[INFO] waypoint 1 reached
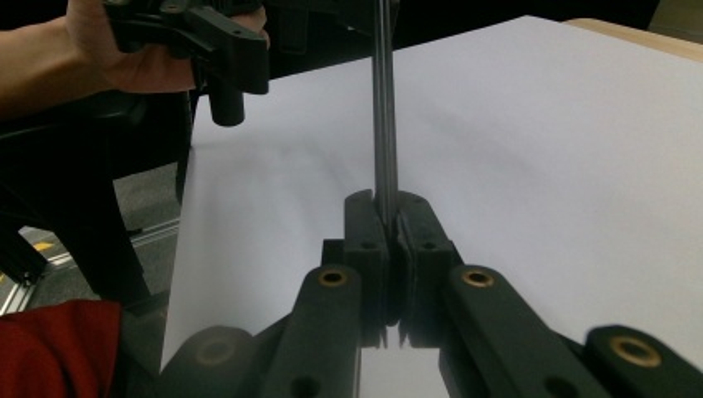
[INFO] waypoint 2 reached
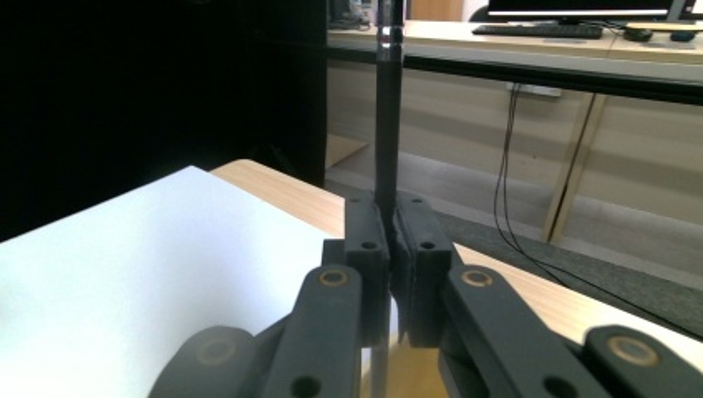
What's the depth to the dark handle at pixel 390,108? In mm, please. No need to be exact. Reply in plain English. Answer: Maybe 91 mm.
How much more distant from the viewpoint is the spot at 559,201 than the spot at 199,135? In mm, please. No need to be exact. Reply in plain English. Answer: Estimated 243 mm.
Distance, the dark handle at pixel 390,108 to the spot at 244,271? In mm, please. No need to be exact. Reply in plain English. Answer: Somewhere around 340 mm.
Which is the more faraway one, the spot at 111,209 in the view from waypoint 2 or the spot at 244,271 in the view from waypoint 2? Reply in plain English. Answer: The farther one is the spot at 111,209 in the view from waypoint 2.
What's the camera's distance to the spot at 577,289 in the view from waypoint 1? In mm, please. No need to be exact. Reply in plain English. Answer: It's 186 mm away.
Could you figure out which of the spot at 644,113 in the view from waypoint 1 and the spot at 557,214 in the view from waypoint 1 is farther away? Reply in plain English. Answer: The spot at 644,113 in the view from waypoint 1 is further away.
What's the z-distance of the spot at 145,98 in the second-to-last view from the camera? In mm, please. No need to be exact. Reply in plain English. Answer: It's about 371 mm away.
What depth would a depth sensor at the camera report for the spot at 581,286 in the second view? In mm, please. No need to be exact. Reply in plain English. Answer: Around 1255 mm.
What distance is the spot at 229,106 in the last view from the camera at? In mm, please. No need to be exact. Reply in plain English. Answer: Close to 1133 mm.
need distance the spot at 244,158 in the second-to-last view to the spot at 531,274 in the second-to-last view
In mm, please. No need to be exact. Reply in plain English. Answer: My estimate is 260 mm.
